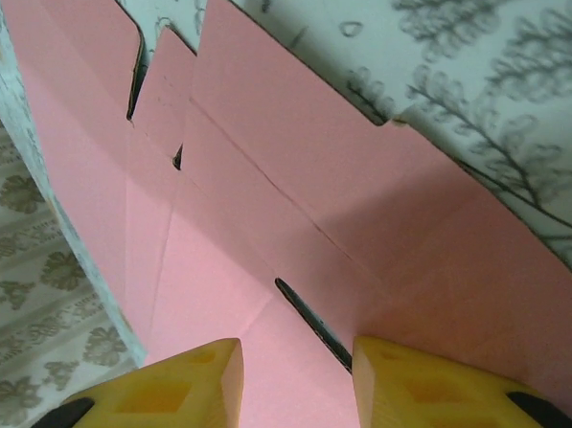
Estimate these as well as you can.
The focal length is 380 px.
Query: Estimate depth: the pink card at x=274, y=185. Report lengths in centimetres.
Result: 8.8
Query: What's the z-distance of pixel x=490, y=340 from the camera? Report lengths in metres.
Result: 0.063
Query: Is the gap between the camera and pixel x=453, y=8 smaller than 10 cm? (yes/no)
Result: yes
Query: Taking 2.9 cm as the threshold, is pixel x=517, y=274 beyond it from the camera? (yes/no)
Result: yes
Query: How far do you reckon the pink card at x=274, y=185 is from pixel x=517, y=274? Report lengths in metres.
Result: 0.052
